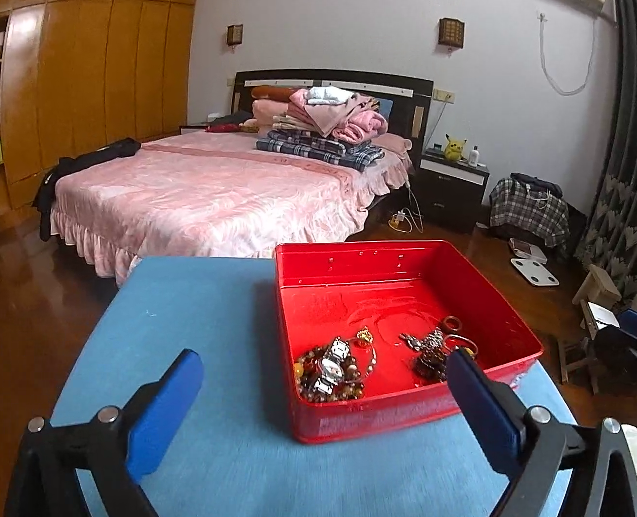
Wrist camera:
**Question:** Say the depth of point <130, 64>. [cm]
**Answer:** Depth: 219.6 centimeters.

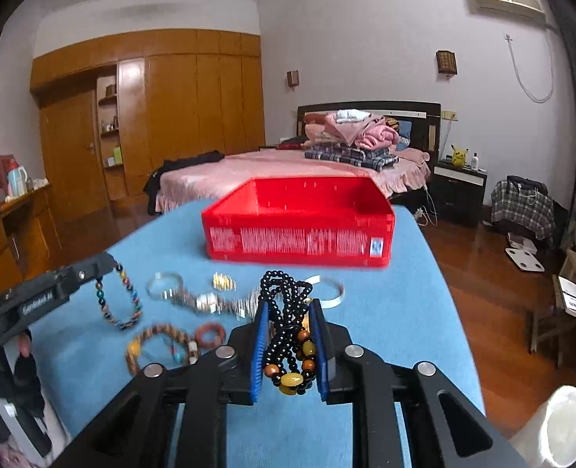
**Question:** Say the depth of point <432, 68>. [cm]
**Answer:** Depth: 161.1 centimeters.

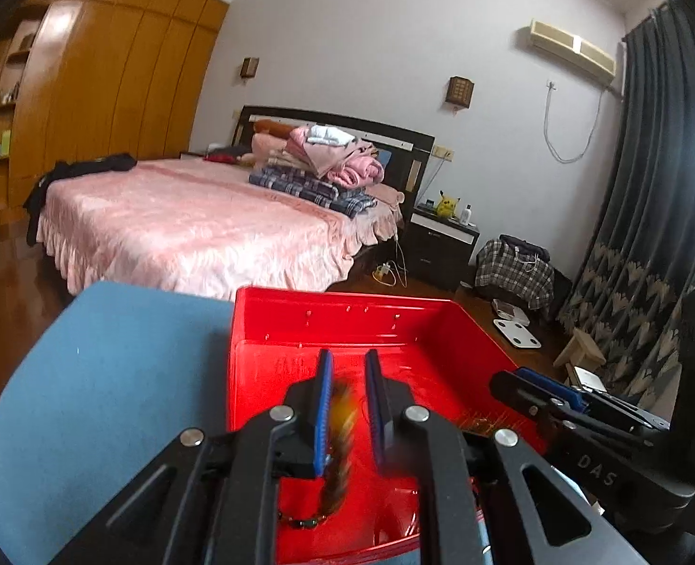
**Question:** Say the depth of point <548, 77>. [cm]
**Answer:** Depth: 149.0 centimeters.

